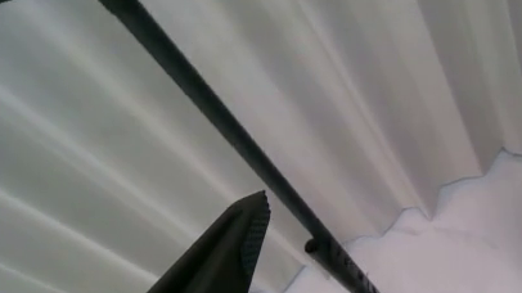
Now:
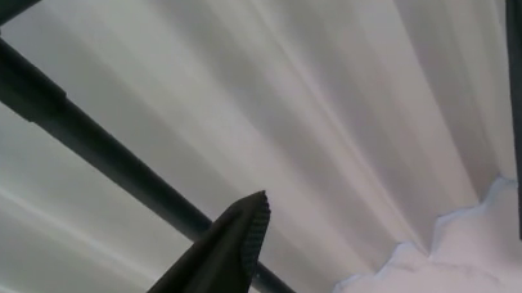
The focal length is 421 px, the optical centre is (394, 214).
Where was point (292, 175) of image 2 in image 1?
[307, 133]
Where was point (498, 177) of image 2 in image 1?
[502, 151]
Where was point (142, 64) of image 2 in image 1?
[177, 19]
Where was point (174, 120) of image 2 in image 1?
[203, 73]
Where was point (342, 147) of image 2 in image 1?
[354, 109]
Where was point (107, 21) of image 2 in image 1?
out of view
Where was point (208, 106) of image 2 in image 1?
[234, 61]
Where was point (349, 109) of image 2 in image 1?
[362, 73]
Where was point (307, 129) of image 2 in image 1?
[323, 90]
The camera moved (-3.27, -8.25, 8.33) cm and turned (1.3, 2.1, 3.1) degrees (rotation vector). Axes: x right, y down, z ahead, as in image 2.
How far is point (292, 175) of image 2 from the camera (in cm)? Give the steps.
Same point in image 1: (307, 133)
Lens distortion: small
With the camera's turn undone = (307, 133) rotated by (-1.3, -2.1, -3.1) degrees = (287, 147)
Shift in y = 147 - 175 = -28 px
Pixels from centre = 147 - 214 = -67 px
Depth = (focal length × move down - pixels from centre × move ahead) / shift = (421 × (-8.25) - (-67) × 8.33) / (-28) = (-3473.25 - (-558.11)) / (-28) = -2915.14 / (-28) = 104.1 cm
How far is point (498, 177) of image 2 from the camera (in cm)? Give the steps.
Same point in image 1: (502, 151)
Lens distortion: small
With the camera's turn undone = (502, 151) rotated by (-1.3, -2.1, -3.1) degrees = (482, 156)
Shift in y = 156 - 177 = -21 px
Pixels from centre = 156 - 214 = -58 px
Depth = (focal length × move down - pixels from centre × move ahead) / shift = (421 × (-8.25) - (-58) × 8.33) / (-21) = (-3473.25 - (-483.14)) / (-21) = -2990.11 / (-21) = 142.4 cm
